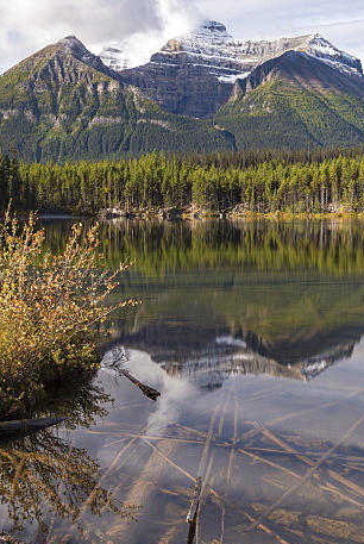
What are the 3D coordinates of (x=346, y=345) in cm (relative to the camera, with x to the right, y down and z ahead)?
(604, 275, 2313)

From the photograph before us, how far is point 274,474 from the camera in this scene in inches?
454

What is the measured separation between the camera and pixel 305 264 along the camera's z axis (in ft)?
177

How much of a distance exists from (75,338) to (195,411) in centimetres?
496

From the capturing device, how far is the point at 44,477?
11.5 metres

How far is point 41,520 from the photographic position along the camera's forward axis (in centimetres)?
972

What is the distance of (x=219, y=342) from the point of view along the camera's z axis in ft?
79.1

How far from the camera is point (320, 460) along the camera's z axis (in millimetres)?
12307

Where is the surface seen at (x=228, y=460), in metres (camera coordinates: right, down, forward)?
(0.92, 3.73, 12.28)

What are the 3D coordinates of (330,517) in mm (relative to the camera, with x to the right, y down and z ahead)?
(2338, 3888, 9817)

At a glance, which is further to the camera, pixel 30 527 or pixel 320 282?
pixel 320 282

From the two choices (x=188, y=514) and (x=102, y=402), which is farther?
(x=102, y=402)

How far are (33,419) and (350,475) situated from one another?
7.26m

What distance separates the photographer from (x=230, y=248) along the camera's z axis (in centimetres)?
7425

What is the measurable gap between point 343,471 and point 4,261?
1177 centimetres

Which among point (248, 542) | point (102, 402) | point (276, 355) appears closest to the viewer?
point (248, 542)

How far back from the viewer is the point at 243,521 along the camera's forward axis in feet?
31.4

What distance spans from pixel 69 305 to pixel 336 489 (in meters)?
9.61

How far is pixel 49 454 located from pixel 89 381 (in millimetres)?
6098

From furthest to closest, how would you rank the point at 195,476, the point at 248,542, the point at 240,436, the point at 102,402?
1. the point at 102,402
2. the point at 240,436
3. the point at 195,476
4. the point at 248,542

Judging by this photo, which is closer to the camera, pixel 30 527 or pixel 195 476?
pixel 30 527

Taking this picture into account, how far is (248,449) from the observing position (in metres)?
12.9

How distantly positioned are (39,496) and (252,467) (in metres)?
4.02
